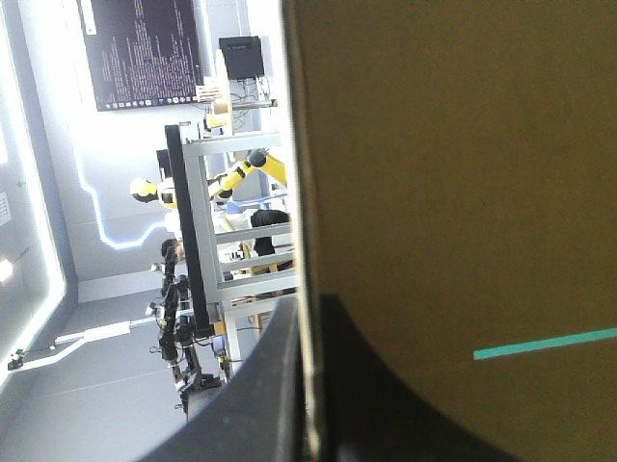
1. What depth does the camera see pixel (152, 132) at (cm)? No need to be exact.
Somewhere near 512 cm.
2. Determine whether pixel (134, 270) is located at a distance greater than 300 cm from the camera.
Yes.
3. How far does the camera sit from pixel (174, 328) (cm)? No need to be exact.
About 223 cm.
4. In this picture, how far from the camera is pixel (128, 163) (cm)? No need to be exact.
About 514 cm from the camera.
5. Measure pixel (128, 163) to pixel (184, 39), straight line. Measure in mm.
1429 mm
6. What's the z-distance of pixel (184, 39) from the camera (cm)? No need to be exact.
Depth: 497 cm.
